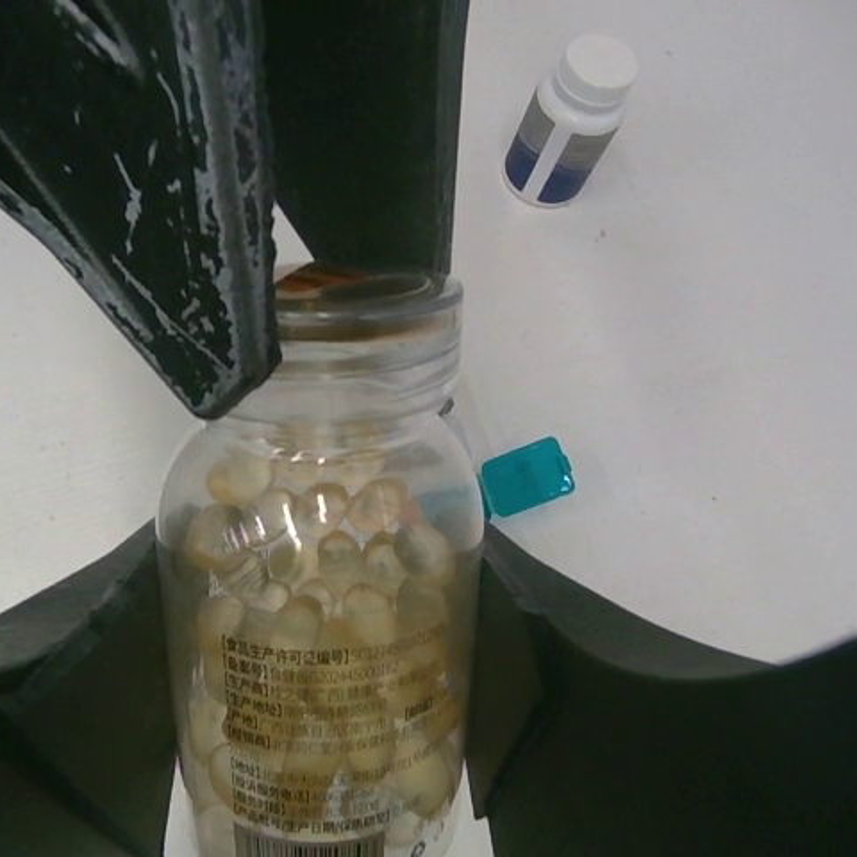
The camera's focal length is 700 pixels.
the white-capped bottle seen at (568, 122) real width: 1.9 inches
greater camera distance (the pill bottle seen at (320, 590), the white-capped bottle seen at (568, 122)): The white-capped bottle
